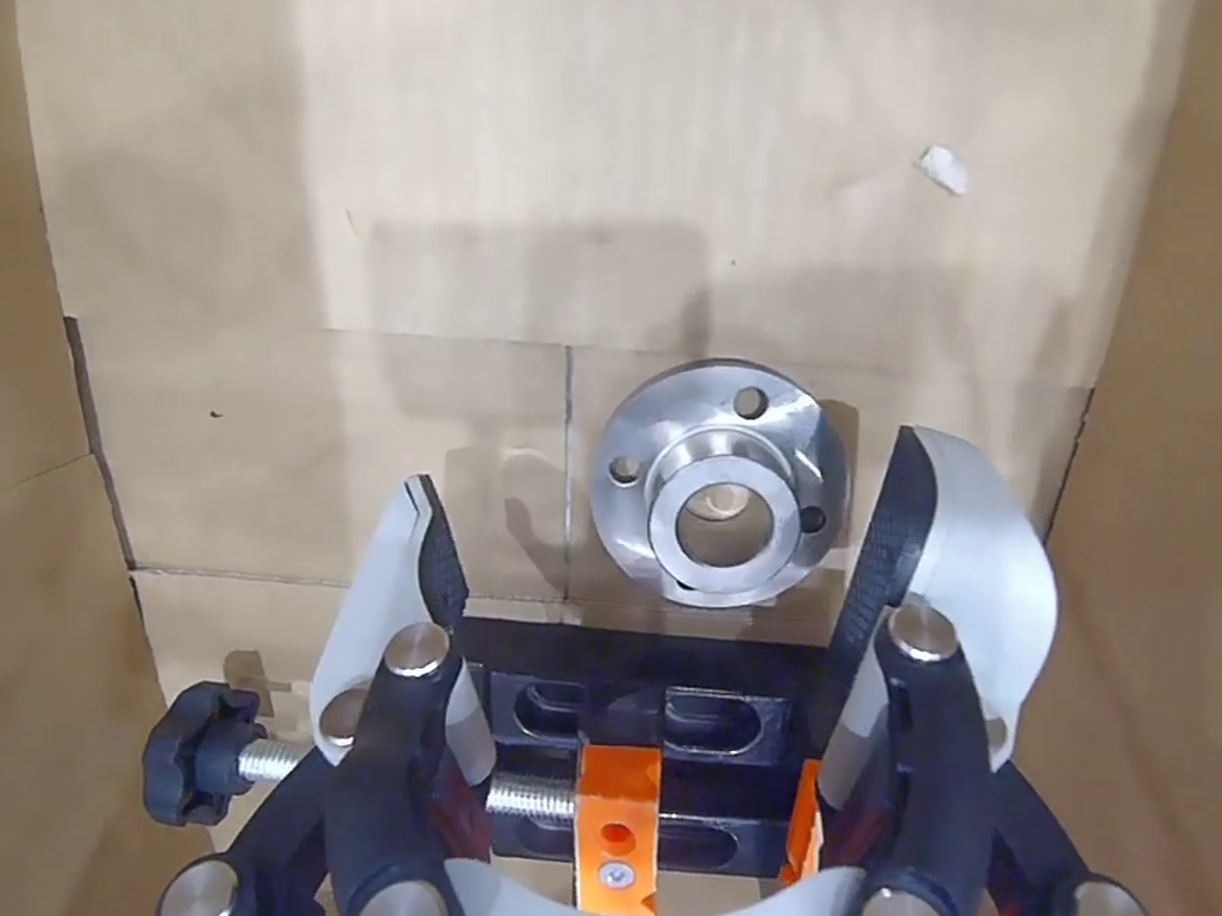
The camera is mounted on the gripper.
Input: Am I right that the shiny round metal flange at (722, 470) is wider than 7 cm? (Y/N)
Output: N
